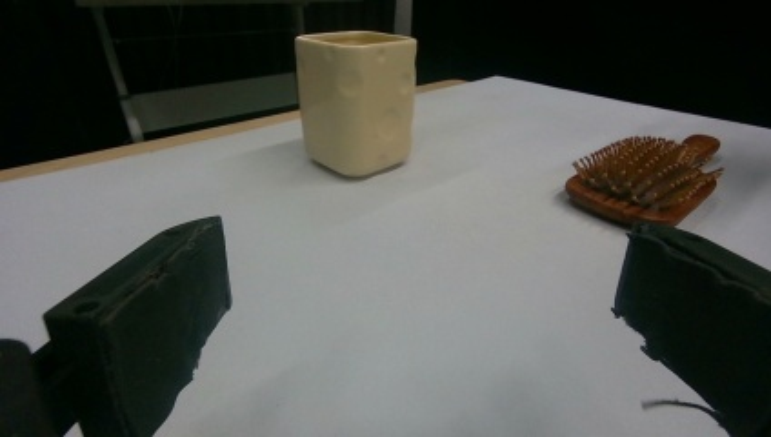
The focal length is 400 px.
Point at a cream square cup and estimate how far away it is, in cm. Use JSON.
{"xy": [357, 62], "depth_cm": 29.5}
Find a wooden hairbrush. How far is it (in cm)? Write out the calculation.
Location: (640, 181)
Endpoints: (566, 183), (717, 179)
Span in the image = √((717 - 566)² + (183 - 179)²) = 151 px
Real span ≈ 11.9 cm
Distance from the camera = focal length × real span / span in the image = 400 × 11.9 / 151 = 31.5 cm
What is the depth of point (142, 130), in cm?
153.3
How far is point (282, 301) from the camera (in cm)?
21.6
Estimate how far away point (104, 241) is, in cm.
26.1
